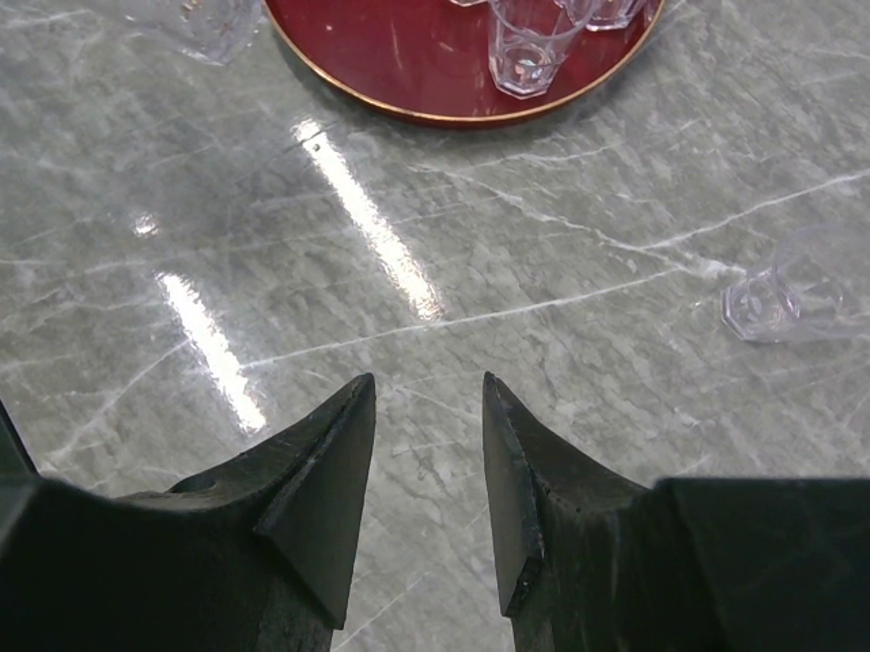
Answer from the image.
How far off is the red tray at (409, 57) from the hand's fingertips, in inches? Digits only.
12.3

